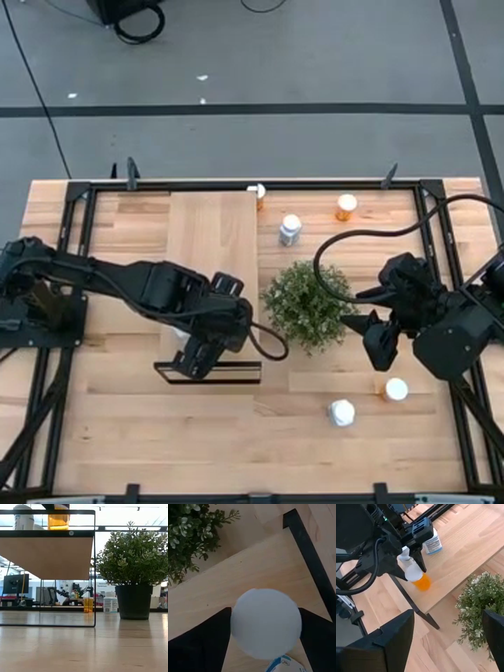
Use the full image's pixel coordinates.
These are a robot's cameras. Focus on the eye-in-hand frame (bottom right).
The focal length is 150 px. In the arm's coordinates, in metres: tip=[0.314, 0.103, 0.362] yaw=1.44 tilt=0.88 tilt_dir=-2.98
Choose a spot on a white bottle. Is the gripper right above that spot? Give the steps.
White bottle: at (433, 543)
Going straight down, the gripper lands at: (482, 653)
Gap right in the picture ≈ -0.085 m
Gap up in the picture ≈ 0.270 m
Picture right, in the arm's axes = (cos(yaw), sin(yaw)) = (cos(1.44), sin(1.44)) = (0.130, 0.991)
Picture up, in the arm's axes = (-sin(yaw), cos(yaw)) = (-0.991, 0.130)
Move = gap right × picture right + gap up × picture up = -0.085 × (0.130, 0.991) + 0.270 × (-0.991, 0.130) = (-0.279, -0.049) m
New position = tip + move = (0.314, 0.103) + (-0.279, -0.049) = (0.035, 0.054) m
Length of the move = √((-0.279)² + (-0.049)²) = 0.283 m
Lined up (within 0.02 m)? 0.283 ≥ 0.02, so no
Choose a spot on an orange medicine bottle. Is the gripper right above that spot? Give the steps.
Orange medicine bottle: at (421, 581)
Going straight down, the gripper lands at: (482, 653)
Gap right in the picture ≈ -0.112 m
Gap up in the picture ≈ 0.152 m
Picture right, in the arm's axes = (cos(yaw), sin(yaw)) = (cos(1.44), sin(1.44)) = (0.130, 0.991)
Picture up, in the arm's axes = (-sin(yaw), cos(yaw)) = (-0.991, 0.130)
Move = gap right × picture right + gap up × picture up = -0.112 × (0.130, 0.991) + 0.152 × (-0.991, 0.130) = (-0.165, -0.091) m
New position = tip + move = (0.314, 0.103) + (-0.165, -0.091) = (0.149, 0.012) m
Length of the move = √((-0.165)² + (-0.091)²) = 0.188 m
Lined up (within 0.02 m)? 0.188 ≥ 0.02, so no
